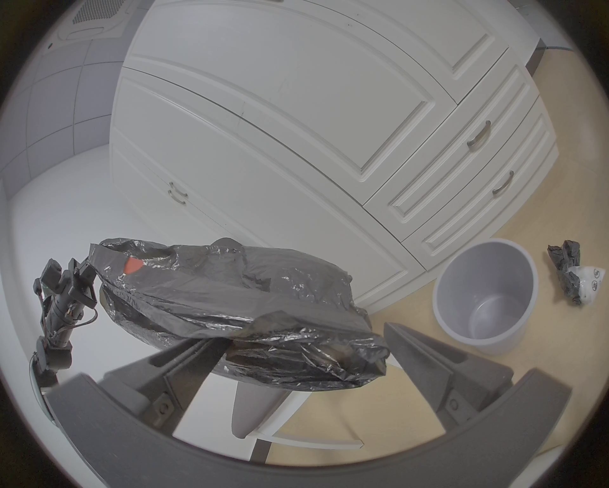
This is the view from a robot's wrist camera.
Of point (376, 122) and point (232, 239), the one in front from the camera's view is point (376, 122).
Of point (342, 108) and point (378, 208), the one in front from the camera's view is point (342, 108).
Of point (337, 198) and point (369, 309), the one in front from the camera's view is point (337, 198).
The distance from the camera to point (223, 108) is 37.1 centimetres.
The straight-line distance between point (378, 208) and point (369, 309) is 50.4 centimetres.
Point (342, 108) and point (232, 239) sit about 59.0 centimetres from each other.
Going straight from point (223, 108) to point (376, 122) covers 43.2 centimetres.
